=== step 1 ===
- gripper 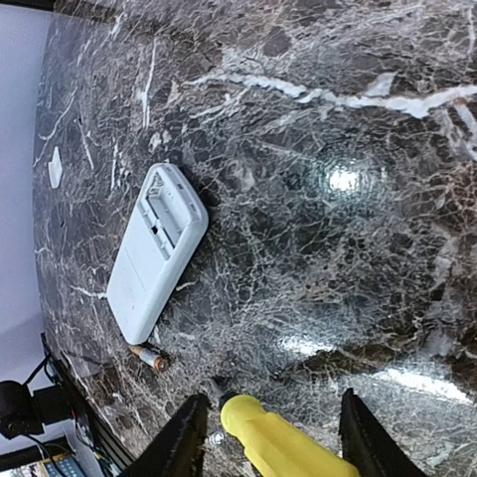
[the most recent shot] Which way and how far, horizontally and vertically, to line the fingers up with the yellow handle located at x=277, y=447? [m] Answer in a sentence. Correction is 0.001 meters to the right and 0.009 meters down.
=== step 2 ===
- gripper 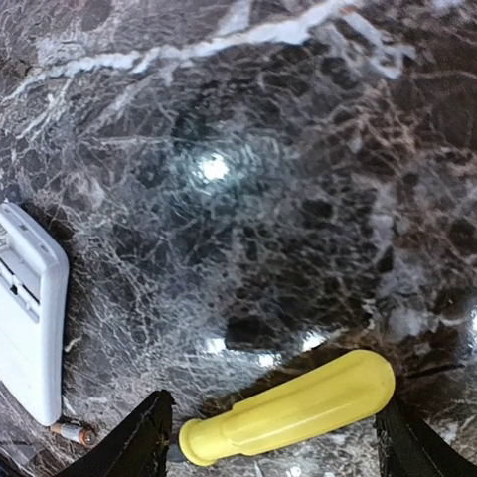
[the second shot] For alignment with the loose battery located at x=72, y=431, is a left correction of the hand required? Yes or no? Yes
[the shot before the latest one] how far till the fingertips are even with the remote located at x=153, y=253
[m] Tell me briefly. Close to 0.105 meters.
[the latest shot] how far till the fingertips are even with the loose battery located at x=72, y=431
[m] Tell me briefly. 0.030 meters ahead.
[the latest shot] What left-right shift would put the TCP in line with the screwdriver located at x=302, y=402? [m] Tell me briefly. Maybe 0.008 meters to the right.
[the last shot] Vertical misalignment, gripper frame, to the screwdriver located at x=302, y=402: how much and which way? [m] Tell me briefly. 0.008 meters up.
